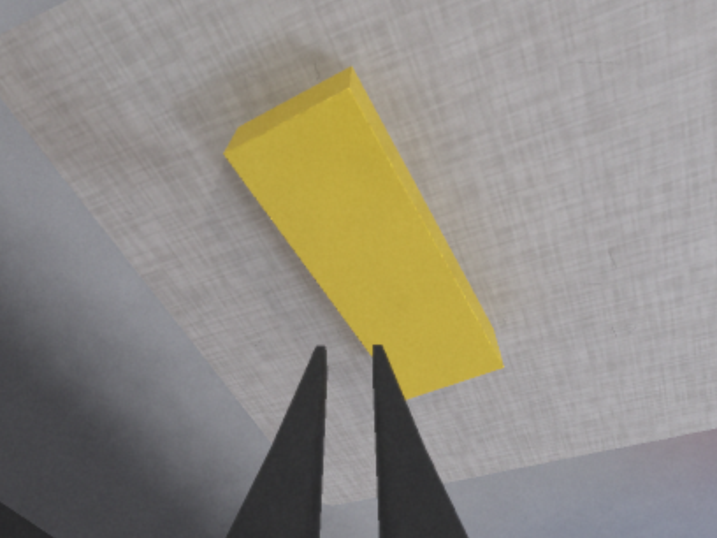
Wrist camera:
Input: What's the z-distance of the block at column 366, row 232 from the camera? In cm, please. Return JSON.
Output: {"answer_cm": 17}
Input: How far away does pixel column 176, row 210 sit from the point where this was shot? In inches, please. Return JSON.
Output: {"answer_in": 7}
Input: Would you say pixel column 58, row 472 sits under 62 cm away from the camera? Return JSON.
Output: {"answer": true}
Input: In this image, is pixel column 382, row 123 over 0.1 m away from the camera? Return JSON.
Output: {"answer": true}
